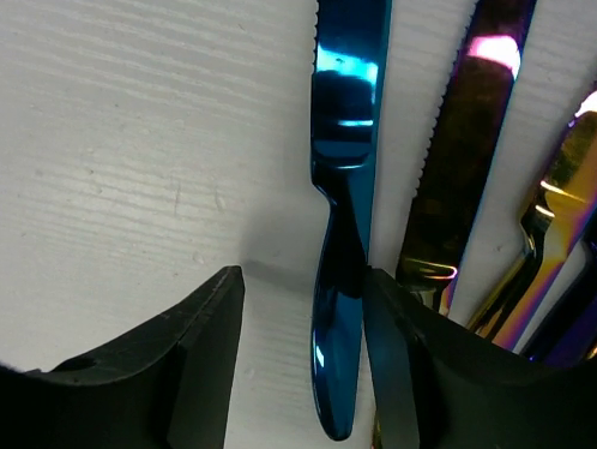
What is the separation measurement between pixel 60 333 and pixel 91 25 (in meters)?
0.11

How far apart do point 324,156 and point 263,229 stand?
31mm

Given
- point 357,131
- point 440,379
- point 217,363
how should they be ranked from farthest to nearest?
point 357,131
point 217,363
point 440,379

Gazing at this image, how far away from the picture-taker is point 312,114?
13.2 centimetres

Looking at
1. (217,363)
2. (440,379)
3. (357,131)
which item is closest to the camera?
(440,379)

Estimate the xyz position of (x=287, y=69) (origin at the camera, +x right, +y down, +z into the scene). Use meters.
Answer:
(-0.003, -0.043, 0.129)

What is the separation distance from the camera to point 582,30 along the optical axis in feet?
0.39

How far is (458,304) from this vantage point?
155 mm

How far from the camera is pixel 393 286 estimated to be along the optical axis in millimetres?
121

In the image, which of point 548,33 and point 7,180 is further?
point 7,180

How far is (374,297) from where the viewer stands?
0.12 m

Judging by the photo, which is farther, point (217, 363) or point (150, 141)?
point (150, 141)

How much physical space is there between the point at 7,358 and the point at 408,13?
18.4cm

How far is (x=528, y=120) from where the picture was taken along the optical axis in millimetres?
130

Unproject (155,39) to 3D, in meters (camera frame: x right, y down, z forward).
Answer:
(-0.039, -0.051, 0.128)

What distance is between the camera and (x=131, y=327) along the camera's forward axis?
6.66 inches

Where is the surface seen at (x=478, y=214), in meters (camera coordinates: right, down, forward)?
(0.054, -0.003, 0.141)

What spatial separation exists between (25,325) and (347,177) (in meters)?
0.13

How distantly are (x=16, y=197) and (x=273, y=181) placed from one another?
0.277 feet

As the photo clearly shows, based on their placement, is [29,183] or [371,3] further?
[29,183]

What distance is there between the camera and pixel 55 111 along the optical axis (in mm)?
139

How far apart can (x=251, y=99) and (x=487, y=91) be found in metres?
0.07

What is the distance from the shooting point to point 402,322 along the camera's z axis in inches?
3.80
